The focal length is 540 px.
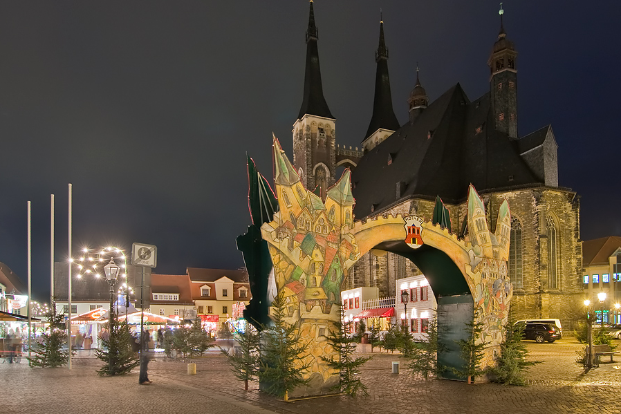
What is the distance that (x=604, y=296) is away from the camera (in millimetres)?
26480

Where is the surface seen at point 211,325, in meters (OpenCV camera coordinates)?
(-8.72, 10.47, 47.92)

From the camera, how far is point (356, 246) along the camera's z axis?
1307 cm

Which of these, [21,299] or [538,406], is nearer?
[538,406]

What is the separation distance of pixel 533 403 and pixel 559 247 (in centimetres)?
3086

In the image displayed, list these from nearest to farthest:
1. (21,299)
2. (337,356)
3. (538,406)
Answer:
1. (538,406)
2. (337,356)
3. (21,299)

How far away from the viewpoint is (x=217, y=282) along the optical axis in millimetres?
66539

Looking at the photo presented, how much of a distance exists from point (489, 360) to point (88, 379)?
1177cm

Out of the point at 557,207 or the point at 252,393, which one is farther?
the point at 557,207

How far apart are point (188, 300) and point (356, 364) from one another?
55.7 metres

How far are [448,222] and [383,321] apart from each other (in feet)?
71.3

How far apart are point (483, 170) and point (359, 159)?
85.2 feet

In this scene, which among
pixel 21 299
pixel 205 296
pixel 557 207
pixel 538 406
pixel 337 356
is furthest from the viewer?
pixel 205 296

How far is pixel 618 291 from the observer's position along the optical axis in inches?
2697

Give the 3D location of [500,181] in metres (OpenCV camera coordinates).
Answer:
(14.07, -1.90, 40.06)

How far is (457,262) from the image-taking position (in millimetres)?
14571

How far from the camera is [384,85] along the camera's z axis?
230ft

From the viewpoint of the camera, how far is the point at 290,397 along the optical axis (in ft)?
38.9

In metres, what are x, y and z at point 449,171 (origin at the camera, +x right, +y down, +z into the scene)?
(11.25, -2.90, 43.67)

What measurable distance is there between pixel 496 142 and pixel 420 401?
34461 mm

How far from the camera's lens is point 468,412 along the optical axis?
1004 cm

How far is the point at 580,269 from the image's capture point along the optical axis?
38.8 m

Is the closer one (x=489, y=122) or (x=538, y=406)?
(x=538, y=406)
